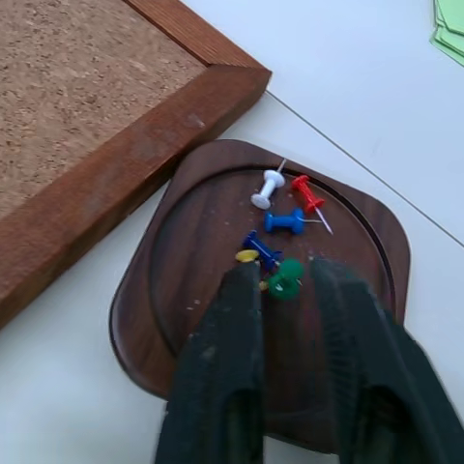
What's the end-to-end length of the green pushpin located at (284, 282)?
It's about 1.3 centimeters long.
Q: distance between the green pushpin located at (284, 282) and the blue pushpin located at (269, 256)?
I get 1.0 centimeters.
